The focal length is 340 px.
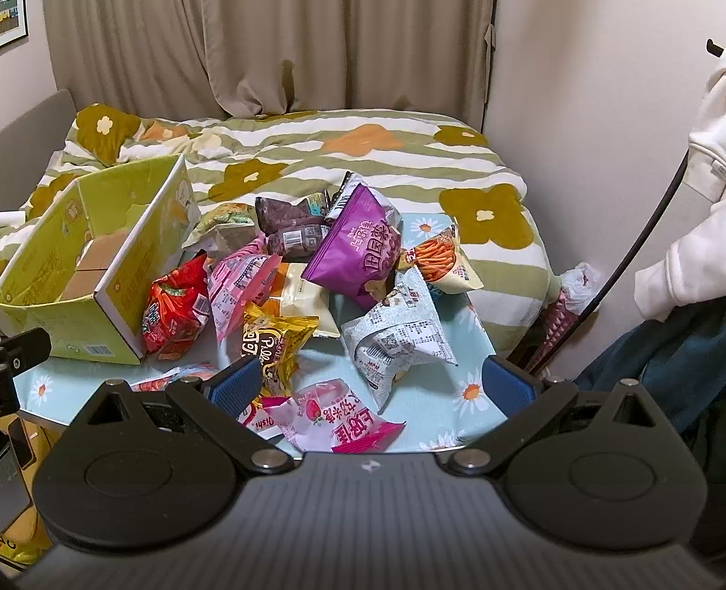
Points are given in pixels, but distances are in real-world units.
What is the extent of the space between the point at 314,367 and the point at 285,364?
0.045 m

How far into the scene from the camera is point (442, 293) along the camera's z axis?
40.5cm

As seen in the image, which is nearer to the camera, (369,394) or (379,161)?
(369,394)

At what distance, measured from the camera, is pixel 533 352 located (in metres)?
0.932

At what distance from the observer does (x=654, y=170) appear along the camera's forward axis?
1.689ft

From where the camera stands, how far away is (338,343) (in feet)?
1.265

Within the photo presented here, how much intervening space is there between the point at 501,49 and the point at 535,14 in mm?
301

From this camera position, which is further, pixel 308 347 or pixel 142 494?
pixel 308 347

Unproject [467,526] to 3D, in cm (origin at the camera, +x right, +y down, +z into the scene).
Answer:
(1.5, 3.5, 4.1)

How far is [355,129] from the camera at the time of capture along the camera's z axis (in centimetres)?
111.3

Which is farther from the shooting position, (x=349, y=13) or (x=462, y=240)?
(x=349, y=13)

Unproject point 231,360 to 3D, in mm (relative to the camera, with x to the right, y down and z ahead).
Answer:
(-148, 75, 365)

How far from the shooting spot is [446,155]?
1027mm

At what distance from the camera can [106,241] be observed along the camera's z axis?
486mm

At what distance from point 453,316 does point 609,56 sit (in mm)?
827

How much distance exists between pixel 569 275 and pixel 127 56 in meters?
1.970

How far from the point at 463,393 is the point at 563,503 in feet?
0.978

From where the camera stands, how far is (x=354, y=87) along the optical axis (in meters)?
1.349

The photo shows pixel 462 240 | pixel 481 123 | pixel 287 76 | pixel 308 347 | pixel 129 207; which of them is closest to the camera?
pixel 308 347

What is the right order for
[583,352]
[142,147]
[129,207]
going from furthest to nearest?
[142,147] → [583,352] → [129,207]

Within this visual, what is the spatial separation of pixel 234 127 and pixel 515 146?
109.3cm

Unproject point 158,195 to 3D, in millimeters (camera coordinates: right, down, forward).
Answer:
(-260, -123, 368)

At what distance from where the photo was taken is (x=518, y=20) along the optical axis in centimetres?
87.9
